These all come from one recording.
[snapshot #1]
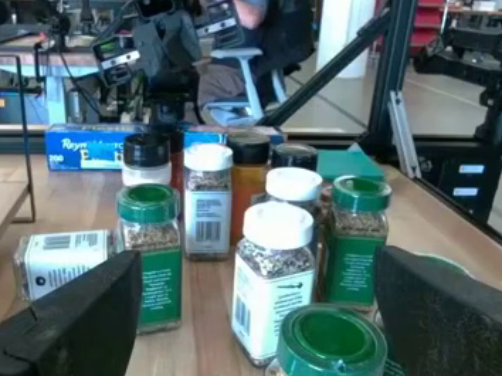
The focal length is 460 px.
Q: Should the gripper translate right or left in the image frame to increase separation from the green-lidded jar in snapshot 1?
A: Right
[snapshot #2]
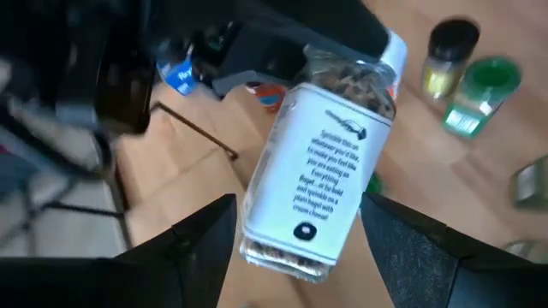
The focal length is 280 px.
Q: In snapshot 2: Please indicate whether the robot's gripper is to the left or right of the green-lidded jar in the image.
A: Left
